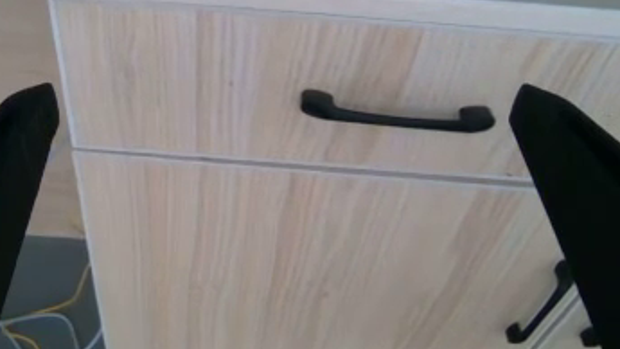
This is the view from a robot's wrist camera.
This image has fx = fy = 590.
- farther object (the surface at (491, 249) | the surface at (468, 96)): the surface at (491, 249)
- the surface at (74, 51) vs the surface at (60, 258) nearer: the surface at (74, 51)
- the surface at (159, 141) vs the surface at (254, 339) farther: the surface at (254, 339)
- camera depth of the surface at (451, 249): 52.3 centimeters
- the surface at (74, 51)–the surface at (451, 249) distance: 34.5 centimeters
